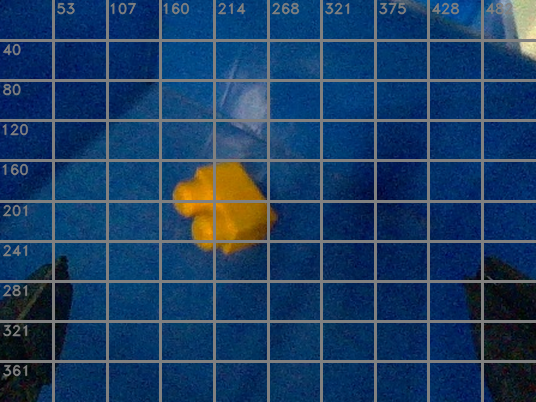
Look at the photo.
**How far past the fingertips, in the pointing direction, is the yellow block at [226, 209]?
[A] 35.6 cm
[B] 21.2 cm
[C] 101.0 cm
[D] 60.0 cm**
B

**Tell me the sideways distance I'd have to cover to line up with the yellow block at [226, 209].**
Left by 0.7 cm.

